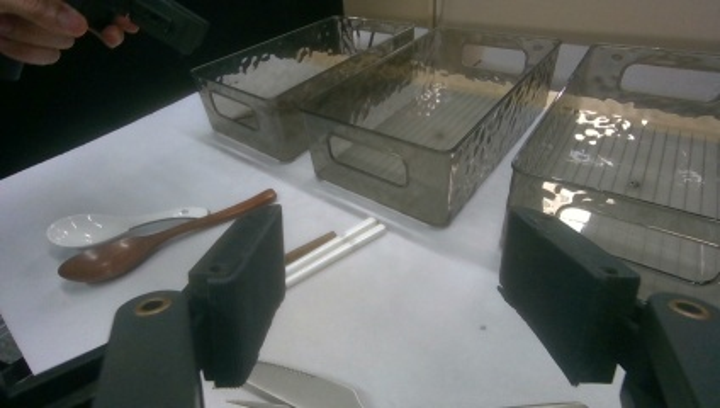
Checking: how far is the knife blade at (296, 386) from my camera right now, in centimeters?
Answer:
roughly 21.0 cm
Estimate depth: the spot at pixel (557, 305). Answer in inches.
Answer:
roughly 3.0 in
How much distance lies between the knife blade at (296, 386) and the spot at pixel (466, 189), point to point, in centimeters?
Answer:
roughly 19.6 cm
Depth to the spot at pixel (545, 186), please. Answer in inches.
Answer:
roughly 8.9 in
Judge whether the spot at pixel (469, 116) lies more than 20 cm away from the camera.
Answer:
yes
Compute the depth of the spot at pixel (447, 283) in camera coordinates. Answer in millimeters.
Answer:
roughly 266 mm
